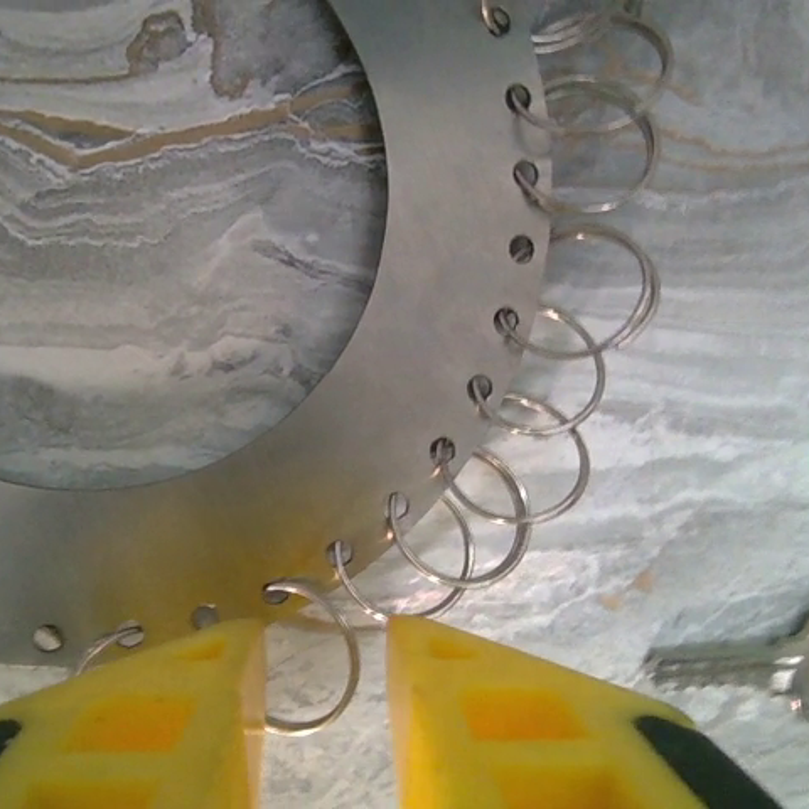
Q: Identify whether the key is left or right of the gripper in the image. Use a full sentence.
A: Relative to my fingers, the key is on my right.
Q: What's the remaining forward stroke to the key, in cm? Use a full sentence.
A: In the pointing direction, the distance still to close between the jaws and the key is 2.6cm.
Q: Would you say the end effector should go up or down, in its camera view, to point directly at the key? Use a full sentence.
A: Aiming the end effector at the key requires, in the camera image, a move down.
